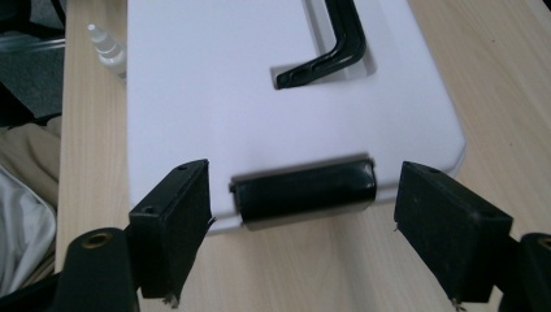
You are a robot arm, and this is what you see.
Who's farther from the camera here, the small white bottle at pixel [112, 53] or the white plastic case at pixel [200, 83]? The more distant is the small white bottle.
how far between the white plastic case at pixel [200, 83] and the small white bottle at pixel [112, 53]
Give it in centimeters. Approximately 17.3 cm.
